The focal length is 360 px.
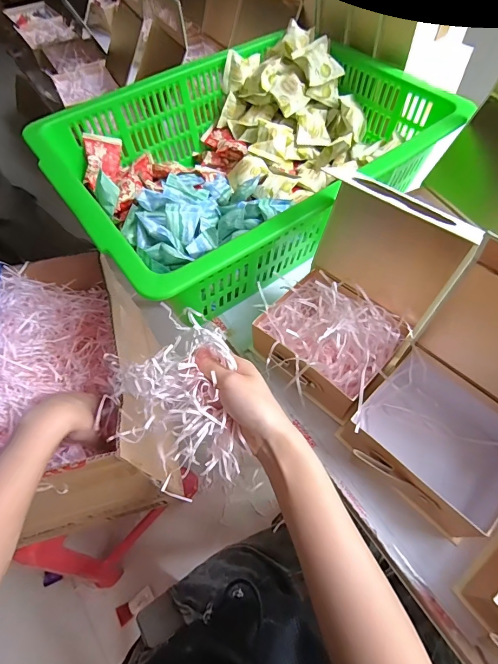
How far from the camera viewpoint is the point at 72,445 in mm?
438

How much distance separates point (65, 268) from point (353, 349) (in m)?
0.434

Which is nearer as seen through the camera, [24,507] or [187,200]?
[24,507]

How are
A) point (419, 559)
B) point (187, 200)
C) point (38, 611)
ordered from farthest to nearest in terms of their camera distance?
point (38, 611)
point (187, 200)
point (419, 559)

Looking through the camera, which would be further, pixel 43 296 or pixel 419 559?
pixel 43 296

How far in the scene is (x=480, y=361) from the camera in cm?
38.8

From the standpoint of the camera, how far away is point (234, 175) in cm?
54.4

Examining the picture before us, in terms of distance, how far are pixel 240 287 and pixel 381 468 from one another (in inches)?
9.86

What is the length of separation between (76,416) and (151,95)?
0.473 meters

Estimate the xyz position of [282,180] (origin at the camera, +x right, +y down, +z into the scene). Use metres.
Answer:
(0.048, -0.217, 0.511)

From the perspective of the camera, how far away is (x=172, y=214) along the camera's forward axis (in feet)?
1.349

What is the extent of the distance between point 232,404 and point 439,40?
2.030ft

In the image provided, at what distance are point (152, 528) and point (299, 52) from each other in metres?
1.078

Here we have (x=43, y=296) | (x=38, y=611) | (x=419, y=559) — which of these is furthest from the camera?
(x=38, y=611)

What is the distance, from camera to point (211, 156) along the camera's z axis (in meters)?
0.583

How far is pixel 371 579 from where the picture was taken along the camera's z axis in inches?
10.23

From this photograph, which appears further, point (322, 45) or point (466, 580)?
point (322, 45)

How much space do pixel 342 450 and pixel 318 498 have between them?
0.094 m

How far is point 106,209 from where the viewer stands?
447mm

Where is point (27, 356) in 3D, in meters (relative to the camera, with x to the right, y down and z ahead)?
(-0.283, 0.031, 0.455)

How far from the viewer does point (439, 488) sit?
13.54 inches

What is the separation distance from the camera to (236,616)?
389mm

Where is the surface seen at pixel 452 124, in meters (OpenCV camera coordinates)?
(0.251, -0.256, 0.439)
